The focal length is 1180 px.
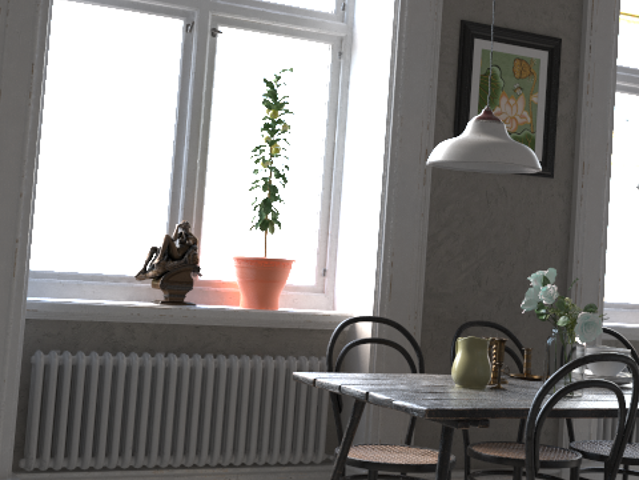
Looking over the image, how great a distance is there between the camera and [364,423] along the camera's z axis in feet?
15.5

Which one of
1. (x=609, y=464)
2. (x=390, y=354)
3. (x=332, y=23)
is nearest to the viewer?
(x=609, y=464)

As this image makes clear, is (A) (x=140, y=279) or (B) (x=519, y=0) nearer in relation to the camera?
(A) (x=140, y=279)

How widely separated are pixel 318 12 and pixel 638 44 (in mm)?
6028

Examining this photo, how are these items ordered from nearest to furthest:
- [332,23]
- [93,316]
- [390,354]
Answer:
[93,316], [390,354], [332,23]

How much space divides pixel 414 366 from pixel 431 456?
39 cm

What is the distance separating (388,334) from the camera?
4719 millimetres

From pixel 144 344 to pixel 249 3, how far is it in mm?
1467

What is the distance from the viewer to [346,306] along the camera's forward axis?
494 cm

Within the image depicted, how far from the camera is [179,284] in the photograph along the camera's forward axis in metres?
4.60

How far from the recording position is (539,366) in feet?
16.6

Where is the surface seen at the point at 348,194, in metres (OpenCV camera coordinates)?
(0.12, -0.20, 5.00)

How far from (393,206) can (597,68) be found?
3.96 feet

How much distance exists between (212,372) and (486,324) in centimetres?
112

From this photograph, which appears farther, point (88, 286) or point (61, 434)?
point (88, 286)

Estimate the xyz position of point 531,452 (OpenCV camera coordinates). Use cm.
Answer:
(58, 58, 323)

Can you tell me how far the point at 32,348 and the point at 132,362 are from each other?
36cm

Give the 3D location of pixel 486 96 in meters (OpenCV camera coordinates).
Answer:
(0.71, -0.61, 4.93)

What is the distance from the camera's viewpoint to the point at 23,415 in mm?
4373

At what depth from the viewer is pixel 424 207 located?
4.78m

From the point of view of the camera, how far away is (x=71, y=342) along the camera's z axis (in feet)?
14.6

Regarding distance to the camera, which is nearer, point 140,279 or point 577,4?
point 140,279

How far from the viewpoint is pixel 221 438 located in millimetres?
4661
